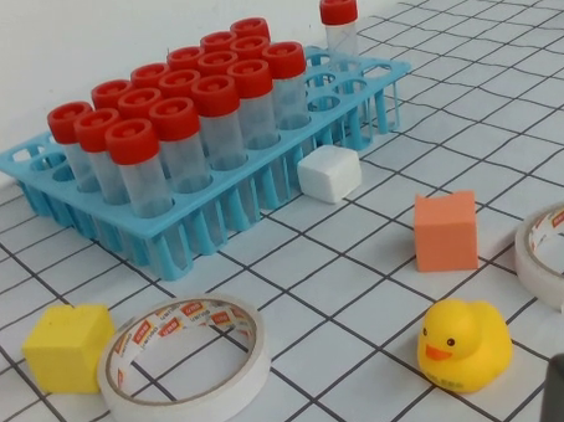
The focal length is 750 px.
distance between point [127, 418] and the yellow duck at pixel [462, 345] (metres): 0.177
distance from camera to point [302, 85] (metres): 0.543
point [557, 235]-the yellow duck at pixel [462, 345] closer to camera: yellow duck at pixel [462, 345]
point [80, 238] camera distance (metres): 0.584
